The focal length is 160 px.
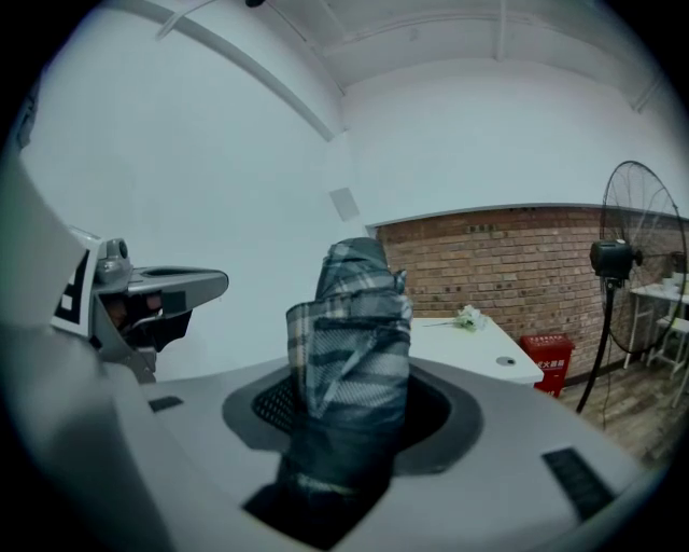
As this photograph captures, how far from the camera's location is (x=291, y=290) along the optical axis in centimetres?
71.4

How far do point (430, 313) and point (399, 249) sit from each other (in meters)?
0.533

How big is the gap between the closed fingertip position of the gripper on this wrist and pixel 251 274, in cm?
56.1

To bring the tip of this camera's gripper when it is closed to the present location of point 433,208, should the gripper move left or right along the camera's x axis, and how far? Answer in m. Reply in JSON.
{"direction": "right", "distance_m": 0.574}

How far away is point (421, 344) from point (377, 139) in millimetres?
1489

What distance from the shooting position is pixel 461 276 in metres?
1.015

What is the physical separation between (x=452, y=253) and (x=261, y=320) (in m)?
1.224

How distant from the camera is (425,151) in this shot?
37.26 inches

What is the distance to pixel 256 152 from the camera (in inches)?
22.11

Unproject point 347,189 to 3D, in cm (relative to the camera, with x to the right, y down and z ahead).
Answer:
(-0.2, -56.8, 100.8)

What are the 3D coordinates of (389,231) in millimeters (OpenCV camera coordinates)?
(334, -347, 1254)

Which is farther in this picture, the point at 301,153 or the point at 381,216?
the point at 381,216

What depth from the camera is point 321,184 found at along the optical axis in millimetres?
1002

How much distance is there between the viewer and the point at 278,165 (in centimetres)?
67.7

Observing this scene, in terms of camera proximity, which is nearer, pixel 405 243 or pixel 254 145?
pixel 254 145

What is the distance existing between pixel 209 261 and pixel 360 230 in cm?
94.3

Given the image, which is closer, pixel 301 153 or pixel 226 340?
pixel 226 340

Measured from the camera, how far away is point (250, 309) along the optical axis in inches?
20.64

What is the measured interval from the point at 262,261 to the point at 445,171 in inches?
48.33

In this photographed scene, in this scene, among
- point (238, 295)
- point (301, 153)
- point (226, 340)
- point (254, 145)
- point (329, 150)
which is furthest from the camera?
point (329, 150)

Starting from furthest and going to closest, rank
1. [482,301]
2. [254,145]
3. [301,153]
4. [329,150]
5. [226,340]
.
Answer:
[329,150], [482,301], [301,153], [254,145], [226,340]

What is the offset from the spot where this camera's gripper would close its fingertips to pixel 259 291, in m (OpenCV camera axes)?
(-0.324, 0.011, 0.464)

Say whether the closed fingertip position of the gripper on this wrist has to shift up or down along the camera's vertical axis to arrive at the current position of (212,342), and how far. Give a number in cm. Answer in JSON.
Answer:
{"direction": "down", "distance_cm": 15.1}

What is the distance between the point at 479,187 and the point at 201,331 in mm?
1539

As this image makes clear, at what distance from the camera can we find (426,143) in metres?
0.936

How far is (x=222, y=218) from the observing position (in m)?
0.451

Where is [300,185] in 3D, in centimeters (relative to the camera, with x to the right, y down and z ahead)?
(-25.9, -49.4, 82.3)
